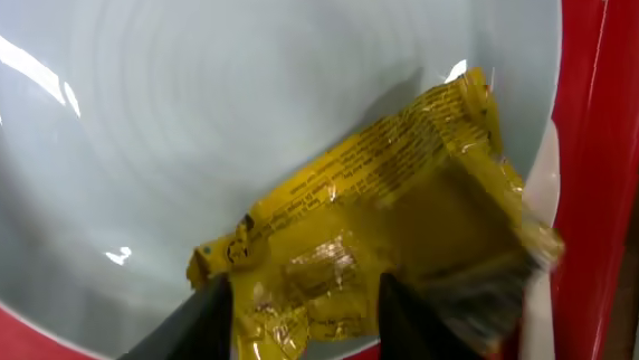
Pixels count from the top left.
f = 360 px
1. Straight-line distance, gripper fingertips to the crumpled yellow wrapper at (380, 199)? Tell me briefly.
33 millimetres, roughly.
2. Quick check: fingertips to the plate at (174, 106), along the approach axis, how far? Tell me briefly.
Looks like 35 millimetres.
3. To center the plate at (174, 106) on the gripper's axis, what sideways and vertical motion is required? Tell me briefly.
Shift 39 millimetres to the left and 39 millimetres up.
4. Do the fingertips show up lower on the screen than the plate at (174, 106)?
Yes.
